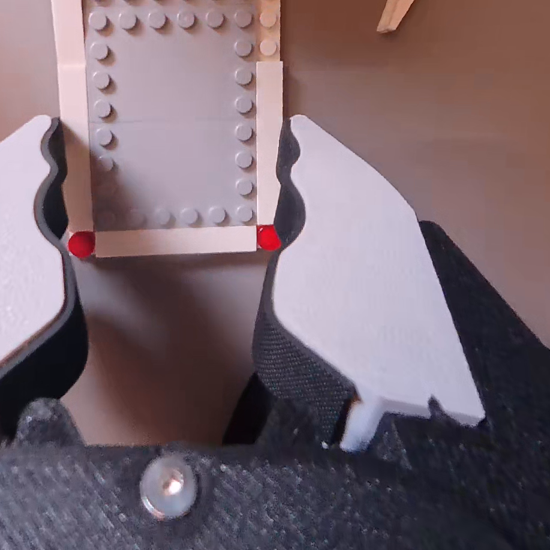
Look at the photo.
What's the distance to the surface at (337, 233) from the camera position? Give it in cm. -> 9.3
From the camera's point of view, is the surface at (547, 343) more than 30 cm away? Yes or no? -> No.
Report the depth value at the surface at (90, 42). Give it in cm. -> 11.6
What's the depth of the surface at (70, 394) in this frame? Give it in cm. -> 15.8
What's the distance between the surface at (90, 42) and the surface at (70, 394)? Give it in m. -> 0.110
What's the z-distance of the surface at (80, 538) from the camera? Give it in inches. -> 2.0
